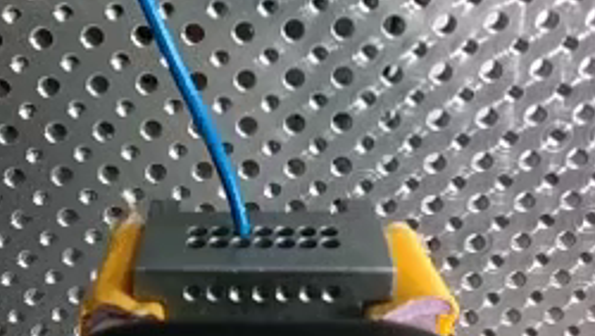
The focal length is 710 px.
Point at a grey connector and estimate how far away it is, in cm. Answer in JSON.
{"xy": [262, 251], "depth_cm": 11.6}
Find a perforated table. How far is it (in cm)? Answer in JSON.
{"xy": [517, 77], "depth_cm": 29.5}
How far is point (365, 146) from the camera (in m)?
0.309
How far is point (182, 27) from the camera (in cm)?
28.6
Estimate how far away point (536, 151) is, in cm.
30.8
